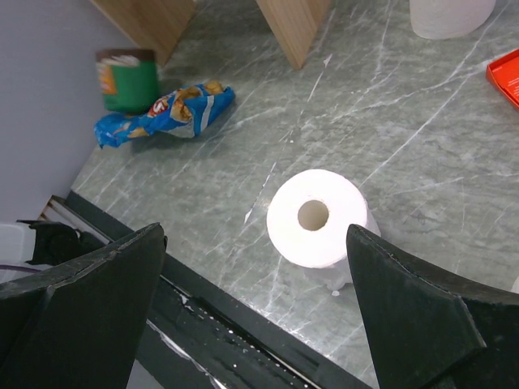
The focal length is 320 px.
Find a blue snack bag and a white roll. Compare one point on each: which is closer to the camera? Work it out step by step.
Blue snack bag: pixel (197, 104), depth ≈ 54.3 cm
White roll: pixel (436, 19), depth ≈ 44.1 cm
Compare the depths: 44.1 < 54.3
Closer: white roll
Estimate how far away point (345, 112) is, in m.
0.494
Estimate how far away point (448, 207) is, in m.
0.377
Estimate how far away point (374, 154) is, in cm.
44.5
